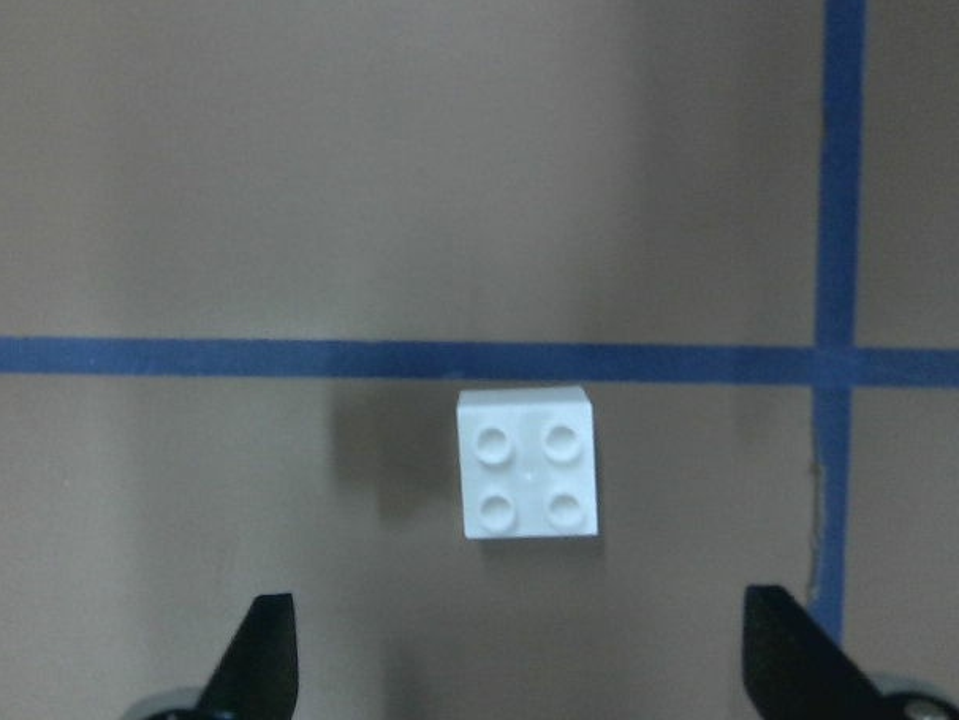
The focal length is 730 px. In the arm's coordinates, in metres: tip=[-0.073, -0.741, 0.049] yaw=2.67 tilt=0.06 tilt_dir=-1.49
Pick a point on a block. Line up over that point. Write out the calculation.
Block: pixel (527, 485)
Going straight down, the gripper lands at: (508, 540)
Error right in the image ≈ 0.005 m
Error up in the image ≈ 0.022 m
Image right, in the arm's axes = (cos(yaw), sin(yaw)) = (cos(2.67), sin(2.67)) = (-0.891, 0.454)
Image up, in the arm's axes = (-sin(yaw), cos(yaw)) = (-0.454, -0.891)
Move = error right × image right + error up × image up = 0.005 × (-0.891, 0.454) + 0.022 × (-0.454, -0.891) = (-0.014, -0.017) m
Goal = tip + move = (-0.073, -0.741) + (-0.014, -0.017) = (-0.087, -0.758) m
Distance to move = √((-0.014)² + (-0.017)²) = 0.022 m
Lined up to begin with (within 0.02 m)? 0.022 ≥ 0.02, so no
